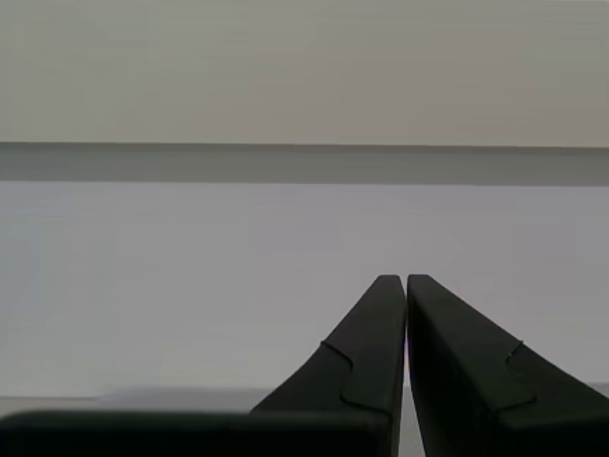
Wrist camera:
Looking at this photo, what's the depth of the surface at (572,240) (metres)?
approximately 0.541 metres
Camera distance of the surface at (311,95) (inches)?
approximately 18.1 inches
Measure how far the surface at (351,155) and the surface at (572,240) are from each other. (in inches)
approximately 9.6 inches
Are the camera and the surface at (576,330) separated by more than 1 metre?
no
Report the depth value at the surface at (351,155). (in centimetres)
approximately 52.5 centimetres
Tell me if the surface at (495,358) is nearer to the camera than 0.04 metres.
no
